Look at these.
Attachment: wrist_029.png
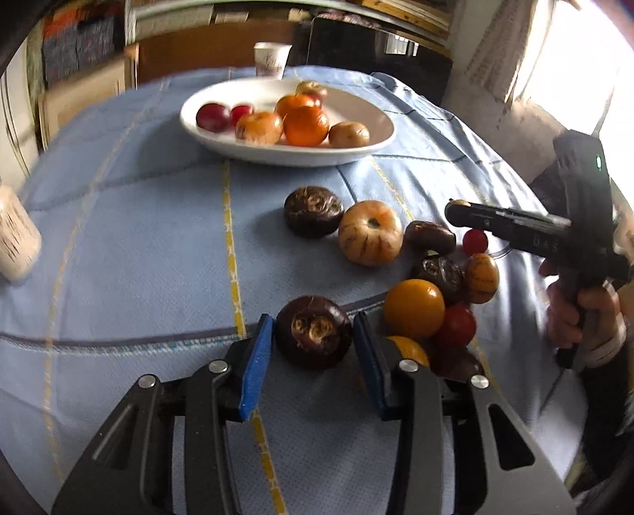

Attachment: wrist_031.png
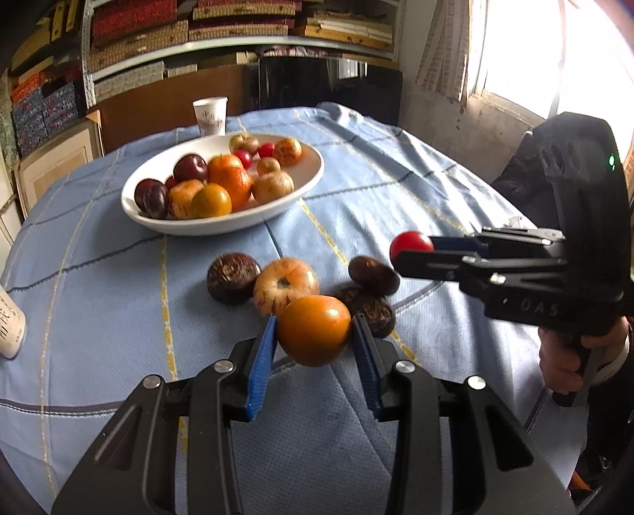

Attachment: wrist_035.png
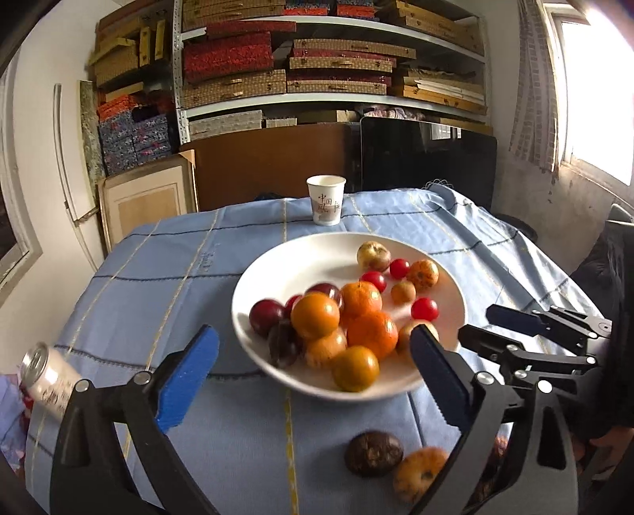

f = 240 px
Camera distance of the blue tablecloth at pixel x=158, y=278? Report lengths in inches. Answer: ~13 inches
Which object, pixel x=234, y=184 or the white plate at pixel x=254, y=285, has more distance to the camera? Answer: pixel x=234, y=184
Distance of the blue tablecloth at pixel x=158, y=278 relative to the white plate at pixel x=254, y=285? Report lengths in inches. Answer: ~8 inches
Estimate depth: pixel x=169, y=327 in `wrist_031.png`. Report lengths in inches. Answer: ~6 inches
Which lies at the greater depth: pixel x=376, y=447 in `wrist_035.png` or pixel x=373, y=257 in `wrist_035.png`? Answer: pixel x=373, y=257 in `wrist_035.png`
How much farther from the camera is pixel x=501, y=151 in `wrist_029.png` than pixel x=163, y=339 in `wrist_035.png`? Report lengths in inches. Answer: 32 inches
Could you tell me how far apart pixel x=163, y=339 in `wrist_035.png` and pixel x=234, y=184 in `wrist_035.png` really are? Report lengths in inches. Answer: ~42 inches
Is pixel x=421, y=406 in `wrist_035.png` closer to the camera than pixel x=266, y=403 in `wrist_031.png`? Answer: no
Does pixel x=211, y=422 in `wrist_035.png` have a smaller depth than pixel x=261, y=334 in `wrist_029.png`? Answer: no
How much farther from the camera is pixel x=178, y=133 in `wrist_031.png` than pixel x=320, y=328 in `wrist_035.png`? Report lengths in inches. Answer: 11 inches
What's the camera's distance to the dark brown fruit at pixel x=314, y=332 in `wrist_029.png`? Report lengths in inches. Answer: ~5 inches
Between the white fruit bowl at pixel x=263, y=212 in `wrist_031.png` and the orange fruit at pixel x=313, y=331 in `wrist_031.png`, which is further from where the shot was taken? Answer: the white fruit bowl
